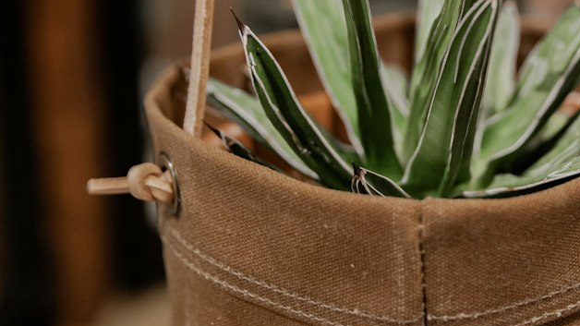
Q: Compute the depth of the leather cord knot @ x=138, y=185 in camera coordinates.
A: around 21.3 inches
